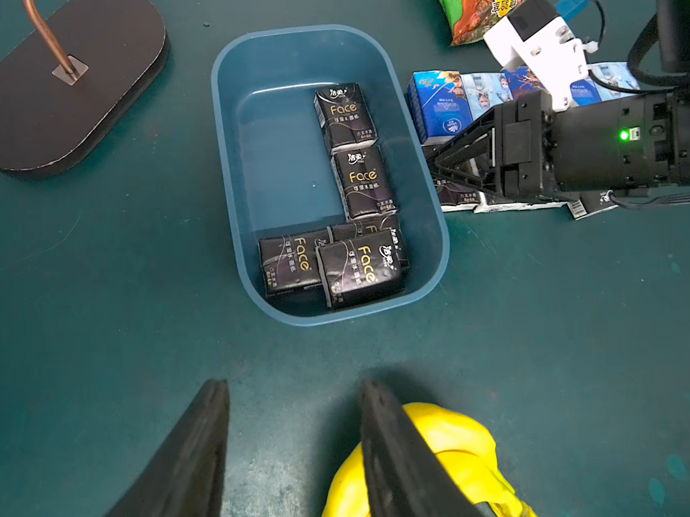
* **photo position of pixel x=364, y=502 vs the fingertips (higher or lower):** lower
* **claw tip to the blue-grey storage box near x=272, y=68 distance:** 12 inches
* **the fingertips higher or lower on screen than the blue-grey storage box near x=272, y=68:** lower
